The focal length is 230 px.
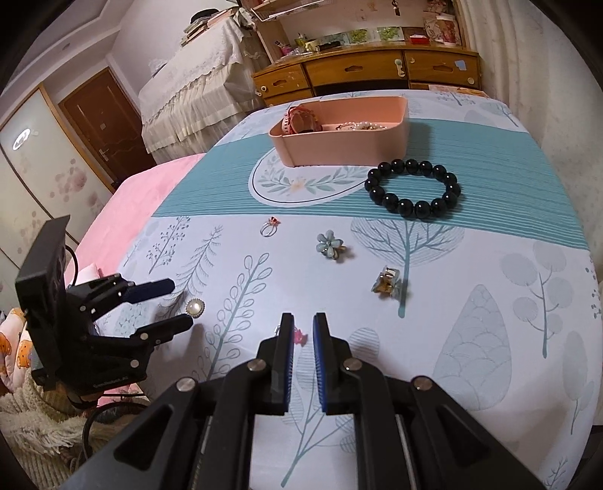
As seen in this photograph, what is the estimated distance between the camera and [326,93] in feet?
3.207

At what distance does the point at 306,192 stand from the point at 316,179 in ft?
0.074

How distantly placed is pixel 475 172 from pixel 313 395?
0.264 m

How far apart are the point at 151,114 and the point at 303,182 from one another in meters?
2.318

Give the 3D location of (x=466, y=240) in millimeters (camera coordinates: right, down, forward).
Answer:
(132, -15, 152)

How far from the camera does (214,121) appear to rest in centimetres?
127.2

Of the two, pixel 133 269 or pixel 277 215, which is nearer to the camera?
pixel 277 215

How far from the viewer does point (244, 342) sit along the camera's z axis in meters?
0.170

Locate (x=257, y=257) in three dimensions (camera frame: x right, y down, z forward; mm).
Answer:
(-42, -2, 217)

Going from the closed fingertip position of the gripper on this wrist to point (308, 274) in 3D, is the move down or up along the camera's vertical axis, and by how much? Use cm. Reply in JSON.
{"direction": "up", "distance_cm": 2.4}

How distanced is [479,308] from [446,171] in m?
0.140

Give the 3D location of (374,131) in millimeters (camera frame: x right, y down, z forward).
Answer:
(73, -130, 200)

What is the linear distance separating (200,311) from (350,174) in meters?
0.215

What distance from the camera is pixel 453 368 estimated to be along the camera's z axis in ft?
0.357

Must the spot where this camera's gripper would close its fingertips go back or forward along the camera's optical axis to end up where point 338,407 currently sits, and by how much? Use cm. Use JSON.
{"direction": "back", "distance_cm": 6.5}

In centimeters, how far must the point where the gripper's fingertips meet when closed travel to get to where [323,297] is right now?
4.5

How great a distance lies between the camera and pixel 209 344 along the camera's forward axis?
0.589 feet

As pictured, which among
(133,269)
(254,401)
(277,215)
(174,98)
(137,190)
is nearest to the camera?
(254,401)

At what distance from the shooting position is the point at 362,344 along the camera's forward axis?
5.54 inches

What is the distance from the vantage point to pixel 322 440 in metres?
0.111

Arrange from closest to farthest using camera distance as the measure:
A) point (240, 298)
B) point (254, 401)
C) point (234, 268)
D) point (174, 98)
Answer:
point (254, 401)
point (240, 298)
point (234, 268)
point (174, 98)

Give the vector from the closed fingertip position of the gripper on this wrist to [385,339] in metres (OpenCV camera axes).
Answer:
(0.053, 0.016, 0.008)

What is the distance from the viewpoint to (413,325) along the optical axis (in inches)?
5.32

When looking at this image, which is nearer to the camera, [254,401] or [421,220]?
[254,401]

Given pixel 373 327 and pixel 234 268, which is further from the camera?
pixel 234 268

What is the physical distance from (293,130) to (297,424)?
1.065ft

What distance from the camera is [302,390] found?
13.5 centimetres
